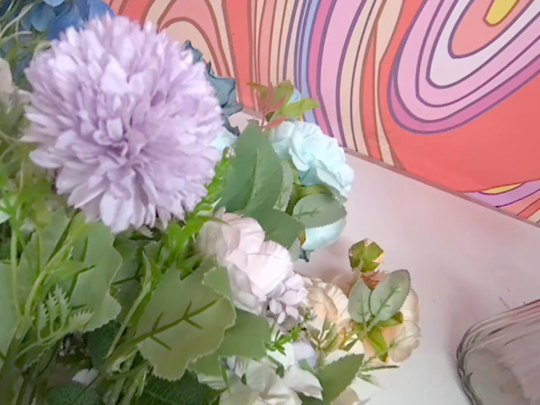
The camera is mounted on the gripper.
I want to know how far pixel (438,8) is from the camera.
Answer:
About 21.7 inches from the camera.
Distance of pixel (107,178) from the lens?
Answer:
It's roughly 5.3 inches from the lens.
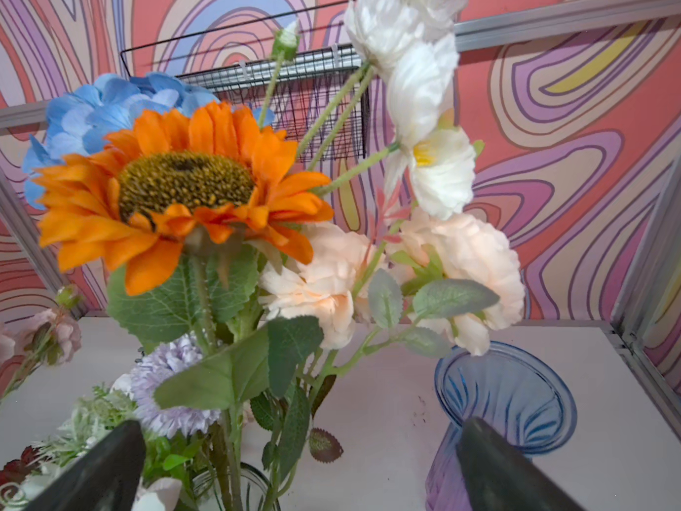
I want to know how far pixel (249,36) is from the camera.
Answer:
About 18.8 inches from the camera.
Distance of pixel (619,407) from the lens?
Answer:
It's roughly 20.2 inches from the lens.
